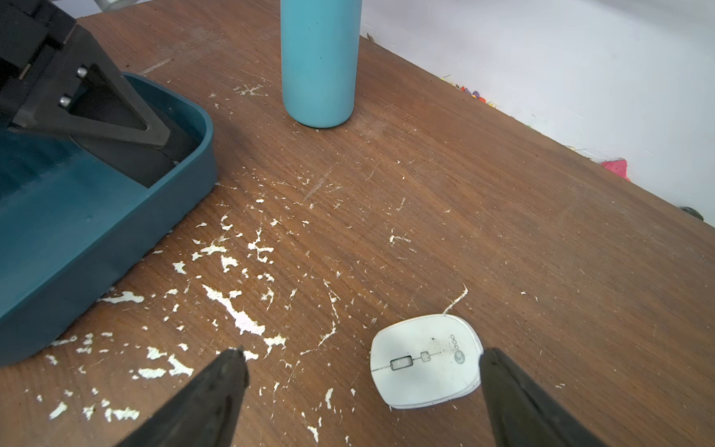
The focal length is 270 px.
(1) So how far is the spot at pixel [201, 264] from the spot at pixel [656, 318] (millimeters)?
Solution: 478
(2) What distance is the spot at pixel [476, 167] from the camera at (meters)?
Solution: 0.383
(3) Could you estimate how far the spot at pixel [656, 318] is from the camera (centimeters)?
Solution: 30.1
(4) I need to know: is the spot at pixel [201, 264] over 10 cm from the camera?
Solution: Yes.
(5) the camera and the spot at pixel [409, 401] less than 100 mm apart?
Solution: No.
